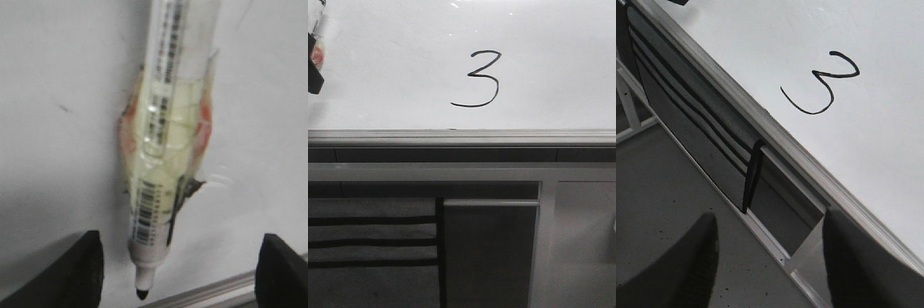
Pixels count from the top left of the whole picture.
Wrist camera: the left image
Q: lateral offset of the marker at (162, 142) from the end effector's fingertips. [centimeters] The lateral move that lines the hand up with the marker at (162, 142) is 0.5 centimeters to the left.
